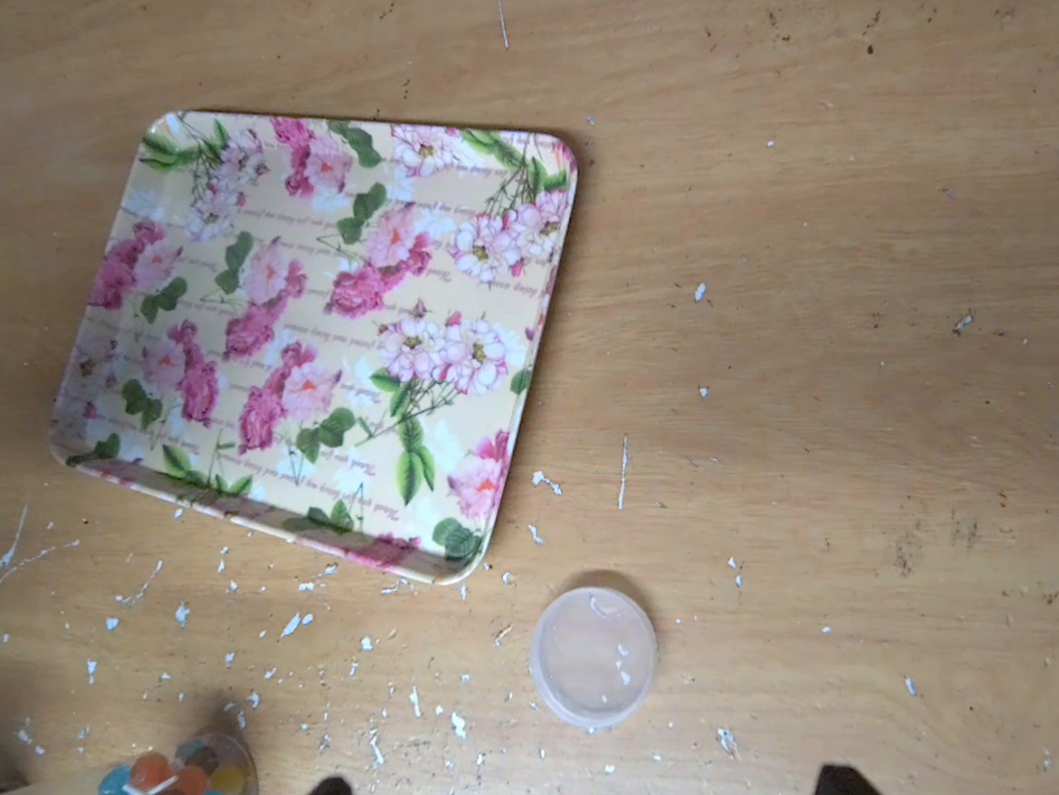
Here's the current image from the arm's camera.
- how wide would u say the translucent lid at x=595, y=631 is
[A] 8.9 centimetres
[B] 3.5 centimetres
[C] 14.3 centimetres
[D] 5.6 centimetres
- D
- What depth does the camera see the translucent lid at x=595, y=631 at?
[A] 27.3 centimetres
[B] 38.9 centimetres
- A
